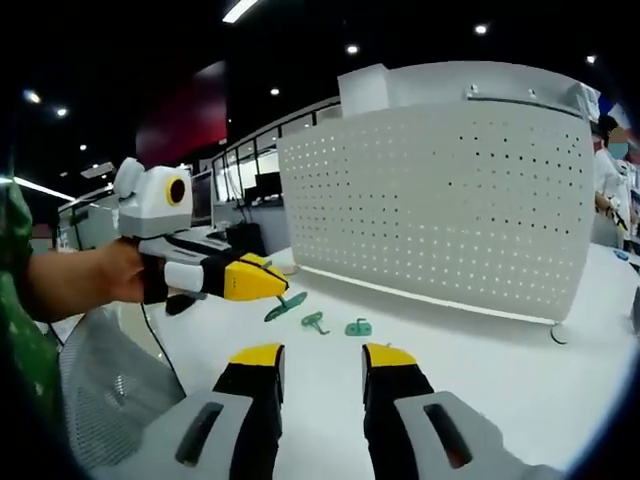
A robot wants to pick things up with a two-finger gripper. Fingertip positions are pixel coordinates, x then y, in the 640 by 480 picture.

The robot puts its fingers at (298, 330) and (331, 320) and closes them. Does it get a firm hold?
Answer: No

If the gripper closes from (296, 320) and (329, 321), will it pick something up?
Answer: No

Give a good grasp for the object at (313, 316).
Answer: [[296, 326], [328, 316]]

